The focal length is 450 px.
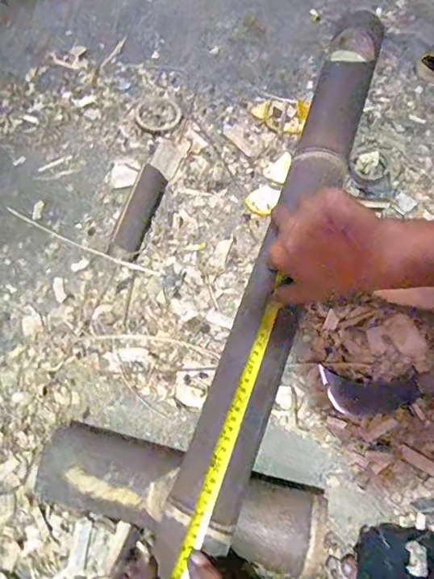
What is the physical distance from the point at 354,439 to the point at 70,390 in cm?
35.2

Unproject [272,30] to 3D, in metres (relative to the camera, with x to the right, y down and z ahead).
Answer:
(0.100, -0.471, 0.824)

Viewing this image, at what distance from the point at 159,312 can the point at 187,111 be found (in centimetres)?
35.2

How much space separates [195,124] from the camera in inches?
28.89

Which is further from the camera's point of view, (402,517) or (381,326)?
(381,326)

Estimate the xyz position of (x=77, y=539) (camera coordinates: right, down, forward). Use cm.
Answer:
(-15.3, 27.3, 49.6)

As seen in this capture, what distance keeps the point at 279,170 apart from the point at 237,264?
6.60 inches

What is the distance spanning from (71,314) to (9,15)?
1.988ft

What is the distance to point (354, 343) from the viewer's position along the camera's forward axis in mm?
588

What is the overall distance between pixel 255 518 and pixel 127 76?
27.69 inches

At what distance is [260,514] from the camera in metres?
0.465

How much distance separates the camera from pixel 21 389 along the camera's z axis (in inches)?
22.29

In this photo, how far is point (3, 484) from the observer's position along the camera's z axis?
0.521 m

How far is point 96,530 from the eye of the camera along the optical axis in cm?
49.6

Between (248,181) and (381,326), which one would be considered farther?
(248,181)

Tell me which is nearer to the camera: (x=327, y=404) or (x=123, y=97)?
(x=327, y=404)

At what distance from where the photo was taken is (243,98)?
75.3 centimetres

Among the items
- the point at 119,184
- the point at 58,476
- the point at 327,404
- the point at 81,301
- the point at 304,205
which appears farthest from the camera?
the point at 119,184

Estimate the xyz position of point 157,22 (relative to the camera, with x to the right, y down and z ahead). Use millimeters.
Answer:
(-109, -490, 831)

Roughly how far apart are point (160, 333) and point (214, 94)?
423mm

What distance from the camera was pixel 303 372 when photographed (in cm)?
57.0

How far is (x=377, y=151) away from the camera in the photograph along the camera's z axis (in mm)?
685

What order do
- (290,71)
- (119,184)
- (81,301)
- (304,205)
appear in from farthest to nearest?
1. (290,71)
2. (119,184)
3. (81,301)
4. (304,205)
